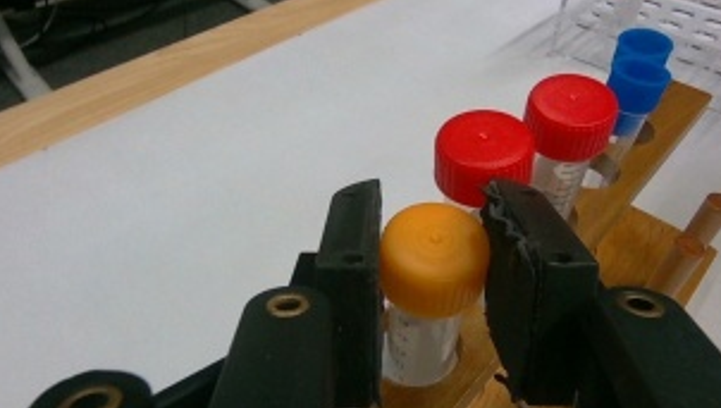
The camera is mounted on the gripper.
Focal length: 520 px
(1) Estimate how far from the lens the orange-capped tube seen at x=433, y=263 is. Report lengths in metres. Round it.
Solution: 0.09
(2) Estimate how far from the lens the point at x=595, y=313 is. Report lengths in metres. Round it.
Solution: 0.07
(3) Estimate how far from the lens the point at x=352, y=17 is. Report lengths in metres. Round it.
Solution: 0.44
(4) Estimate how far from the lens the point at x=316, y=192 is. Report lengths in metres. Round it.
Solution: 0.29
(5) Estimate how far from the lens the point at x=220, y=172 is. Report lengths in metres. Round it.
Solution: 0.30
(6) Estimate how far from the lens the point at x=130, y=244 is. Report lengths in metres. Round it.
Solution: 0.27
